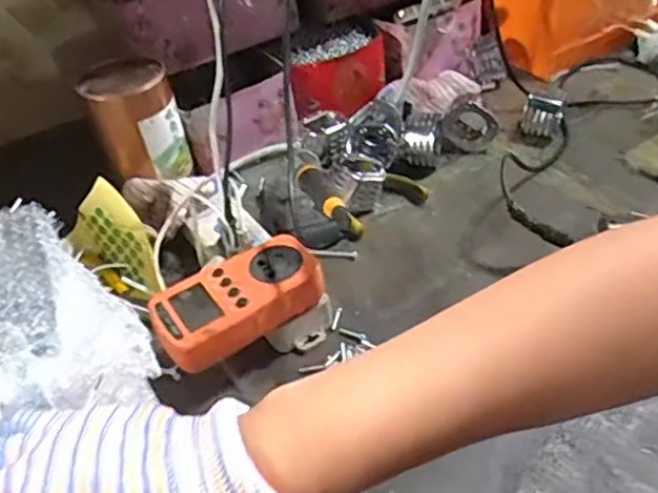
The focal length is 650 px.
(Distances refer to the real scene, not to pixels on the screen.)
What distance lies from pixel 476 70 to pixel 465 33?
5.3 cm

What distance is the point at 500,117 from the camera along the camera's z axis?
0.76 metres

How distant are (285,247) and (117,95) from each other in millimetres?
234

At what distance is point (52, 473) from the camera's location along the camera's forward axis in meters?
0.21

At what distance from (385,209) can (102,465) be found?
469mm

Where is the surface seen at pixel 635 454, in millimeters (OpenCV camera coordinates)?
(208, 141, 426)

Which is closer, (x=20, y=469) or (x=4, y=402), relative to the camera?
(x=20, y=469)

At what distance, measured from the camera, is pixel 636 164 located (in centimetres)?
65.7

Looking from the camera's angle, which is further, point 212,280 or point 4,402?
point 212,280

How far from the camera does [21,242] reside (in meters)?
0.39

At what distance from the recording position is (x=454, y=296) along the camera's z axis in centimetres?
55.9

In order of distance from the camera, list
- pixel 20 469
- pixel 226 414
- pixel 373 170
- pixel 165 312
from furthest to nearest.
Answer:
pixel 373 170, pixel 165 312, pixel 226 414, pixel 20 469

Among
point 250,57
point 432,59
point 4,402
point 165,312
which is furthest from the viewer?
point 432,59

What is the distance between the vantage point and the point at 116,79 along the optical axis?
627mm

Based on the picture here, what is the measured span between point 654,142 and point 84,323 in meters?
0.59

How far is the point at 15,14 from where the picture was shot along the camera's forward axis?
2.466 feet

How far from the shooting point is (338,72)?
76.6cm

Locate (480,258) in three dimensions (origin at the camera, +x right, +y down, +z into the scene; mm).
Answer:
(140, 11, 588)

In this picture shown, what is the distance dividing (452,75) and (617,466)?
51.9 centimetres

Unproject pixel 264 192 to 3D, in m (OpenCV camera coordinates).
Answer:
(-0.067, -0.056, 0.681)

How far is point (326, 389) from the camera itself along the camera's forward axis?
249 millimetres

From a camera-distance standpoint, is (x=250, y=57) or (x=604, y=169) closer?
(x=604, y=169)

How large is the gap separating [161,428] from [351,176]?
1.391 feet
